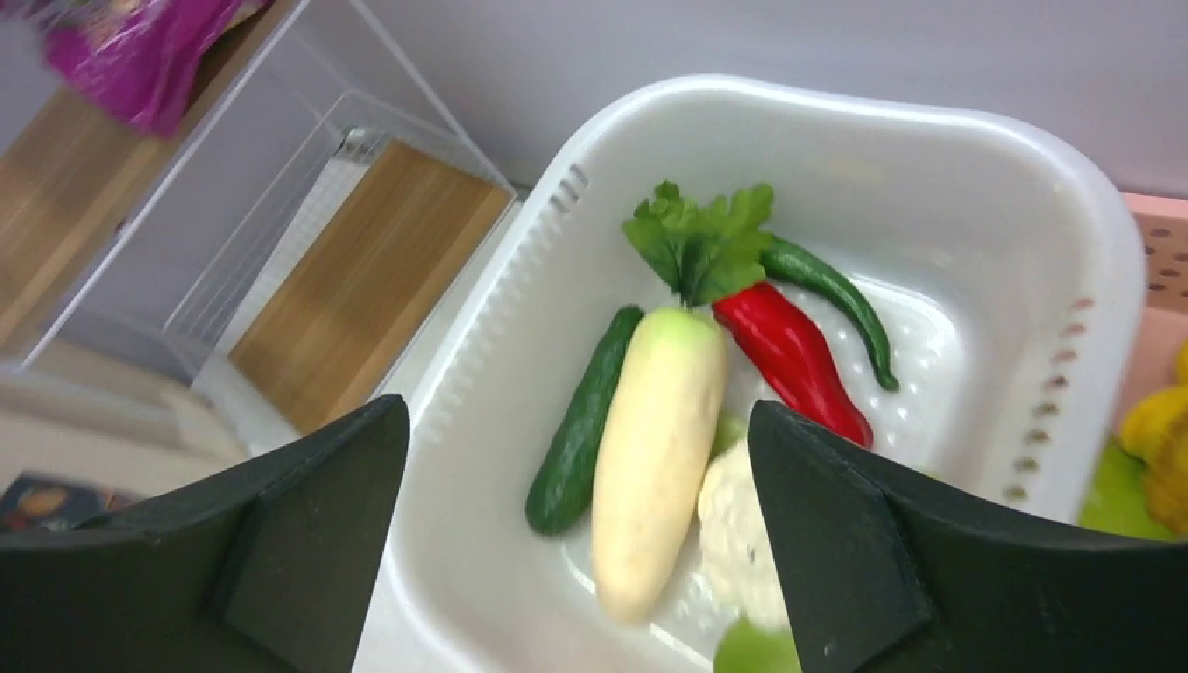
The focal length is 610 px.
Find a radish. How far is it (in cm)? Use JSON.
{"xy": [699, 244], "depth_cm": 39.9}
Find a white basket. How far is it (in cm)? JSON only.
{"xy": [963, 213], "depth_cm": 31.9}
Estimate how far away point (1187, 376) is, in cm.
31.3
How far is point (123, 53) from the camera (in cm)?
30.4
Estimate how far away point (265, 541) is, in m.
0.083
